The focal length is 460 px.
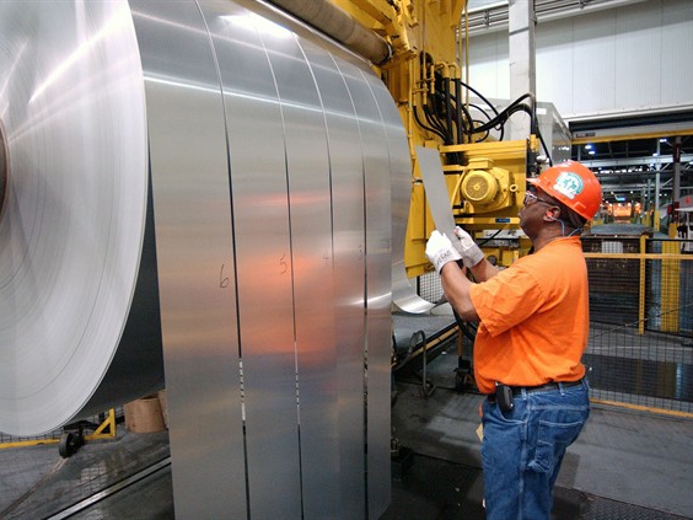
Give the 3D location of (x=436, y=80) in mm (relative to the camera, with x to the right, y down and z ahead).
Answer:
(738, -1471, 3798)

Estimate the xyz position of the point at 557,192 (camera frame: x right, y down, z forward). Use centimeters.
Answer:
(92, -30, 204)

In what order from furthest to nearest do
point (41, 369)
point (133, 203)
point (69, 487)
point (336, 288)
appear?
1. point (69, 487)
2. point (336, 288)
3. point (41, 369)
4. point (133, 203)

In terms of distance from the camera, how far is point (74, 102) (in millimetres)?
1011

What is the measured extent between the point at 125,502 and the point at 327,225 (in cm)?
282

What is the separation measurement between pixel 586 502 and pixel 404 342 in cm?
360

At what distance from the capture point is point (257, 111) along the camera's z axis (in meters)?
1.30

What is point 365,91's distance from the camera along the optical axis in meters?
2.08

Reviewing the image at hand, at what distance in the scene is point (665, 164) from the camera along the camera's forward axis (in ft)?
56.4

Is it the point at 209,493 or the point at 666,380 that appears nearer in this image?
the point at 209,493

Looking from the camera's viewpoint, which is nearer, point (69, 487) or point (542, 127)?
point (69, 487)

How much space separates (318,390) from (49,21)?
50.2 inches

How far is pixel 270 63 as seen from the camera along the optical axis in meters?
1.44

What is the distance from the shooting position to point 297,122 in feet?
4.86

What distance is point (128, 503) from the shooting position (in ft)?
10.4

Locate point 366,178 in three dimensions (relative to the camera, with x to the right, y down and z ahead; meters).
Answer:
(0.08, -0.34, 1.94)

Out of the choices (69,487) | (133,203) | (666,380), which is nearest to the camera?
(133,203)

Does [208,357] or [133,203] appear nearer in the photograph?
[133,203]

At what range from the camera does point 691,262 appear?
879 cm

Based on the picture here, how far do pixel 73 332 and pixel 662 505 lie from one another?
3.68 metres

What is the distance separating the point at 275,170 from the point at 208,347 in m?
0.54

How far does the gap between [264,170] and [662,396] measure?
5515mm

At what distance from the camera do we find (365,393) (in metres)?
1.97
